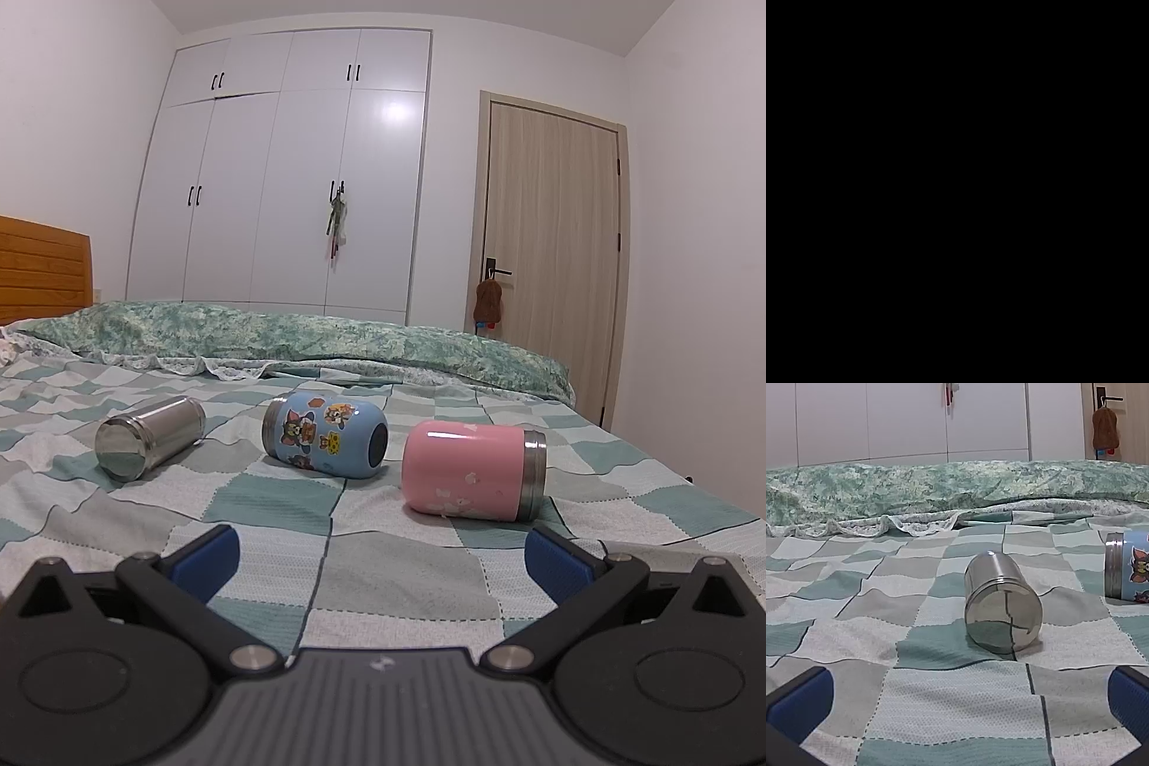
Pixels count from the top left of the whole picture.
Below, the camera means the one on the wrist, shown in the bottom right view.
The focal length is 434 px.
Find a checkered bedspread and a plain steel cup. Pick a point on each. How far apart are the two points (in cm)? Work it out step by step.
Checkered bedspread: pixel (916, 698), depth ≈ 26.6 cm
Plain steel cup: pixel (1002, 601), depth ≈ 34.9 cm
Offset across the image ≈ 8.2 cm
Depth offset = 34.9 - 26.6 = 8.3 cm
Straight-line distance = sqrt(offset across the image^2 + depth offset^2) = sqrt(8.2^2 + 8.3^2) = 11.7 cm
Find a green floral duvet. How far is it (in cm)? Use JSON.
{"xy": [945, 493], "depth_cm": 113.5}
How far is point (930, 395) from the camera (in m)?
2.189
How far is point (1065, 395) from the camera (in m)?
2.174
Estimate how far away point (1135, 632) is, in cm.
36.0
